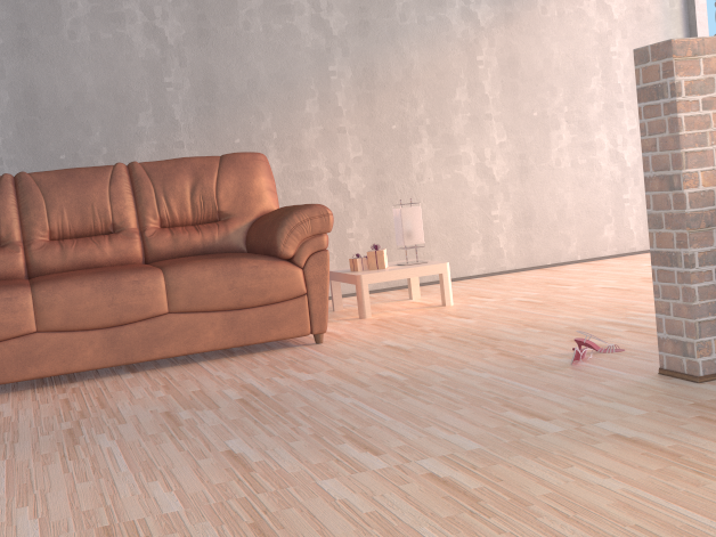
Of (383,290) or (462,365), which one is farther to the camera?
(383,290)

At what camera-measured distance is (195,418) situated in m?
3.41

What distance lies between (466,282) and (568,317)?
78.7 inches

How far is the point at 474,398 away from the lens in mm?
3253

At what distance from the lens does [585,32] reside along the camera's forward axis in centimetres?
708

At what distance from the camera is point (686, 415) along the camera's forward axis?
2.76 metres

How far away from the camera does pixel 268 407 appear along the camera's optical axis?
3.46 m

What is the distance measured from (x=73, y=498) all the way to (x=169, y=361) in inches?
82.6

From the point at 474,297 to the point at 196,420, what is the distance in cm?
277

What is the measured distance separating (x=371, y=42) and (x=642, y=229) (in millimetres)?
2418

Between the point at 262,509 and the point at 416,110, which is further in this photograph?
the point at 416,110

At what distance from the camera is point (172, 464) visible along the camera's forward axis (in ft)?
9.35

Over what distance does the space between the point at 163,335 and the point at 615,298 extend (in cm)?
229

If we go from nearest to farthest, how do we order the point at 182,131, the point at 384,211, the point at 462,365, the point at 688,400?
1. the point at 688,400
2. the point at 462,365
3. the point at 182,131
4. the point at 384,211

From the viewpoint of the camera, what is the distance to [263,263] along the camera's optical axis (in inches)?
182

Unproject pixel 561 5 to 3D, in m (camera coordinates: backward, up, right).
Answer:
(-7.01, 1.83, 1.41)

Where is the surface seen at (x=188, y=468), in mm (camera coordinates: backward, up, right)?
(-2793, -550, -467)

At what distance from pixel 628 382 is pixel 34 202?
3084 mm

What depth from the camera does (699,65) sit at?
3.07 metres

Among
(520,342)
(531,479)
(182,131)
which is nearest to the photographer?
(531,479)

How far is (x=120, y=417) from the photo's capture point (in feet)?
11.7

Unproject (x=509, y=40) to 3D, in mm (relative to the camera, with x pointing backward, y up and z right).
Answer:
(-6889, 1555, 1031)

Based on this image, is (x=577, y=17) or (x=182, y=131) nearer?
(x=182, y=131)
